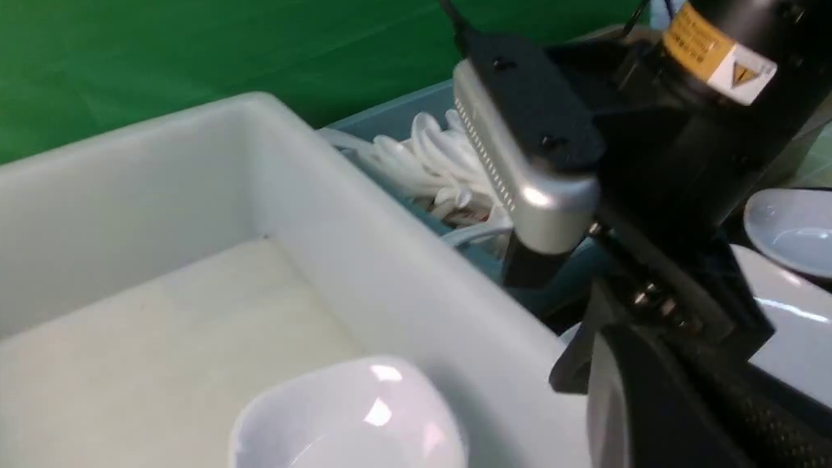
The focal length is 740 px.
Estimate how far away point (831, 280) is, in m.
0.622
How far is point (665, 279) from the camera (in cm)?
26.0
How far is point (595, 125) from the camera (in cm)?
23.8
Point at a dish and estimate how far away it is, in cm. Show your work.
Pixel: (361, 416)
Edges: (241, 412), (451, 412)
Size in pixels = 451 − 241 = 210 px
Real size ≈ 12.0 cm
Distance from the camera = focal length × real size ÷ size in pixels = 740 × 12.0 ÷ 210 = 42.3 cm
